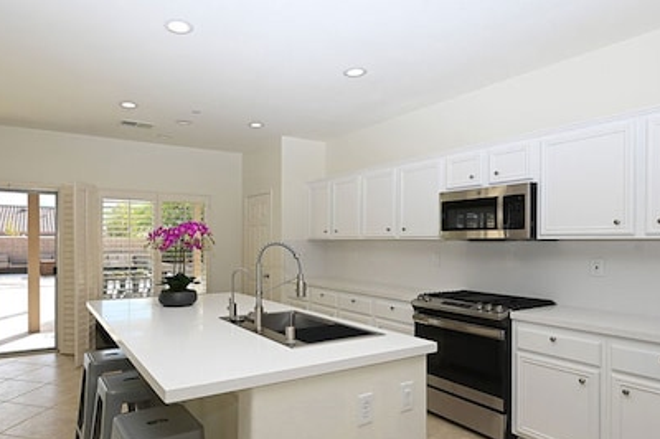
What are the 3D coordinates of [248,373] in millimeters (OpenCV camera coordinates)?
(-290, 537, 1512)

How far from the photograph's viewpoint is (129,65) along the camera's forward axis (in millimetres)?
3099

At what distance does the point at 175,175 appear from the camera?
18.8 feet

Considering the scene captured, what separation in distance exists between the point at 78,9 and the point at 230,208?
3.93 m

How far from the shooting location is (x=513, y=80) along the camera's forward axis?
12.3 ft

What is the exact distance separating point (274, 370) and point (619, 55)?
300cm

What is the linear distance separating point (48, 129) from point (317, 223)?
10.7 feet

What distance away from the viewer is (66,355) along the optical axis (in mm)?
4785

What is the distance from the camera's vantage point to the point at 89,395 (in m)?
2.37

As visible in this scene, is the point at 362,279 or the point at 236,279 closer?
the point at 362,279

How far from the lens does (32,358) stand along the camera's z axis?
460cm

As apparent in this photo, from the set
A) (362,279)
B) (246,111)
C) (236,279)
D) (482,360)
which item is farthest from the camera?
(236,279)

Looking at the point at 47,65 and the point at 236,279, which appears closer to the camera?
the point at 47,65

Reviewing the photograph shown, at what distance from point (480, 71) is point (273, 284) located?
319cm

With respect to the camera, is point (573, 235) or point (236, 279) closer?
point (573, 235)

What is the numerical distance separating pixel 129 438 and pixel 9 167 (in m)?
4.41

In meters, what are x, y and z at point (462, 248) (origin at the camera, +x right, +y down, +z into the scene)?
(1.11, 0.26, 4.10)

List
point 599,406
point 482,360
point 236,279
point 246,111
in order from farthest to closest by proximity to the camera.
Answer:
point 236,279, point 246,111, point 482,360, point 599,406

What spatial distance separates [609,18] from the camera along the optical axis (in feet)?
9.28

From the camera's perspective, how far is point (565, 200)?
122 inches

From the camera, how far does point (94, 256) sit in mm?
4797

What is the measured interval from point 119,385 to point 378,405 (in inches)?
48.7

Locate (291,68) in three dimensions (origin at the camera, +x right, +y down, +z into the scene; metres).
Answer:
(-0.31, -1.08, 3.31)
